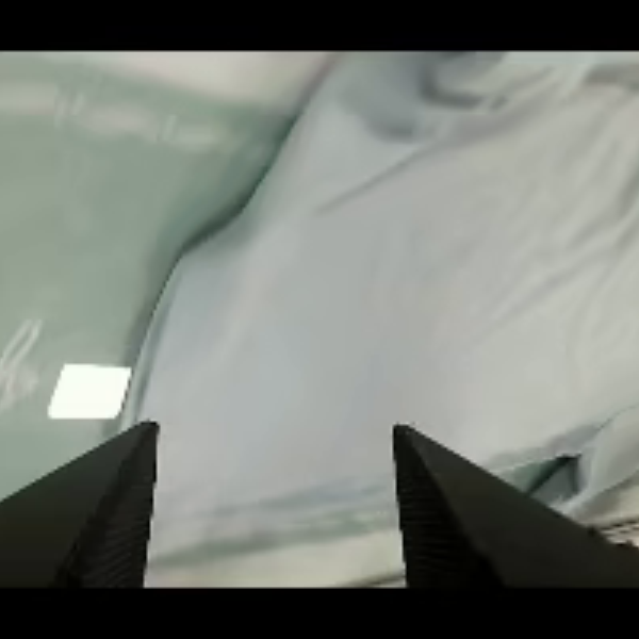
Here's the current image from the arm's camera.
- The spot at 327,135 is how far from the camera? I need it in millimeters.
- 328 millimeters.
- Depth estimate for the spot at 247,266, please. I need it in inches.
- 13.2 inches.
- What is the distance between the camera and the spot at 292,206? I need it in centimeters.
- 33.4 centimeters.
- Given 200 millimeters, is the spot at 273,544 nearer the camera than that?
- No.
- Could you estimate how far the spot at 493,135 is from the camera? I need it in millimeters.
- 389 millimeters.
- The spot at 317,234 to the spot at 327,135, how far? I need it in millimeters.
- 46 millimeters.
